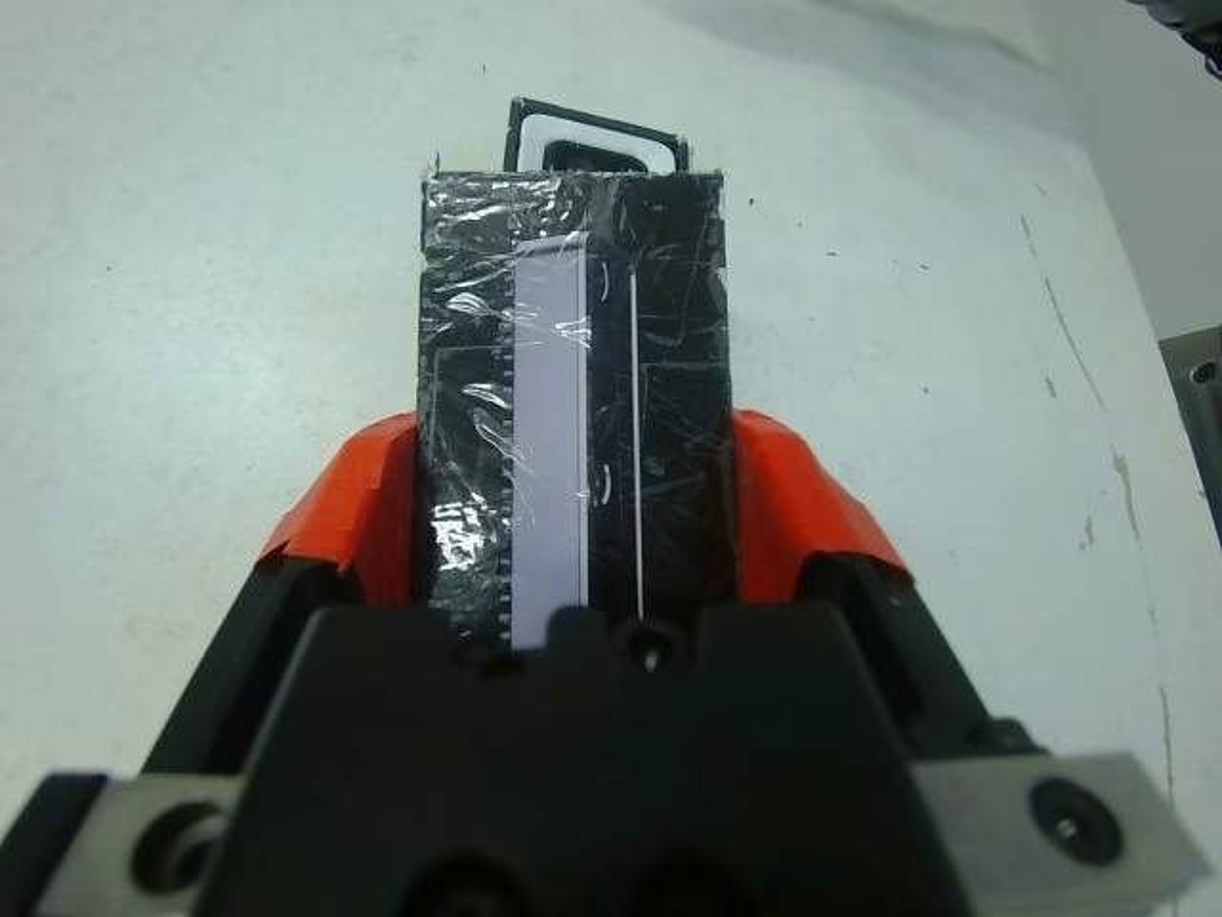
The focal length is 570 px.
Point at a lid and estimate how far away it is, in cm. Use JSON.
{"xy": [575, 383], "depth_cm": 10.6}
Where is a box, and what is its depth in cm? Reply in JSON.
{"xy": [590, 140], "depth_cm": 16.8}
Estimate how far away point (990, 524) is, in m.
0.163
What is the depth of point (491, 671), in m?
0.055
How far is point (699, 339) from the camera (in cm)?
10.9
